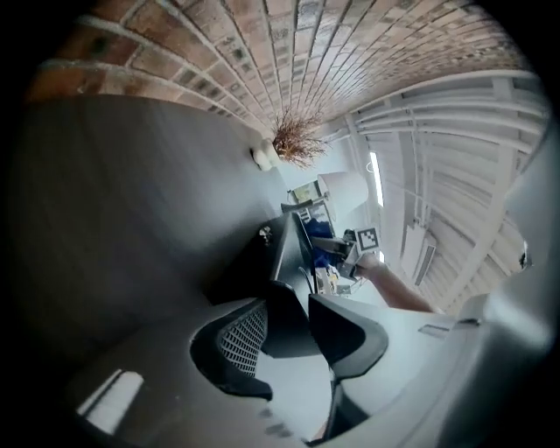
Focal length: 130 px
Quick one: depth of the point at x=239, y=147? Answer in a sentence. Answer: The point at x=239, y=147 has a depth from the camera of 13.3 inches.
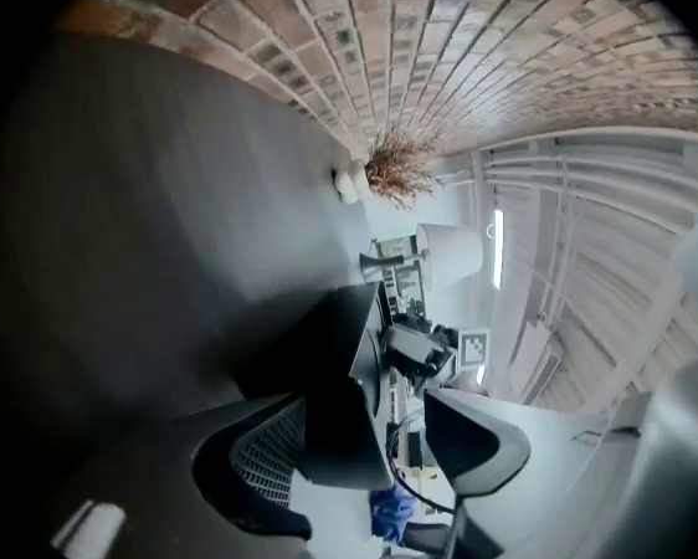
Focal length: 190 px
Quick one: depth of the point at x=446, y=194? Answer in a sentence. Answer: The point at x=446, y=194 has a depth from the camera of 120.4 inches.
